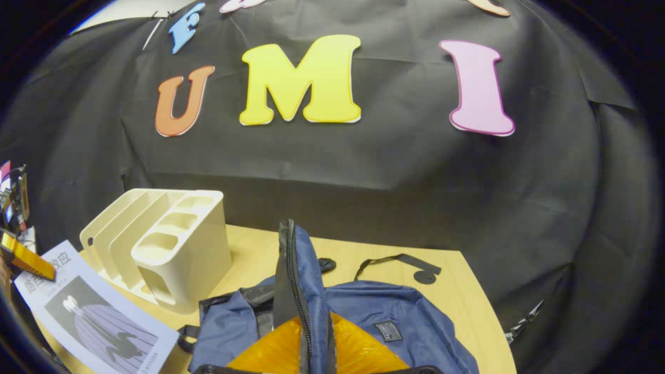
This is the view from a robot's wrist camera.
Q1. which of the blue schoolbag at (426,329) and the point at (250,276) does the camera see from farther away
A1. The point at (250,276) is the farther one.

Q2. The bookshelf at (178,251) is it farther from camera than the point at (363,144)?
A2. No

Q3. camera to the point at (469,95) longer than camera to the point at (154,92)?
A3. No

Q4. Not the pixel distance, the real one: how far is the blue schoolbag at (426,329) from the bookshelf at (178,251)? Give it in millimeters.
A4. I get 395 millimeters.

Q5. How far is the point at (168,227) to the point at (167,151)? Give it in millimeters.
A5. About 549 millimeters, straight-line.

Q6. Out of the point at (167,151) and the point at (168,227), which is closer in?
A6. The point at (168,227), I think.

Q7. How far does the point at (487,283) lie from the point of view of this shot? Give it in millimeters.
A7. It's 542 millimeters away.

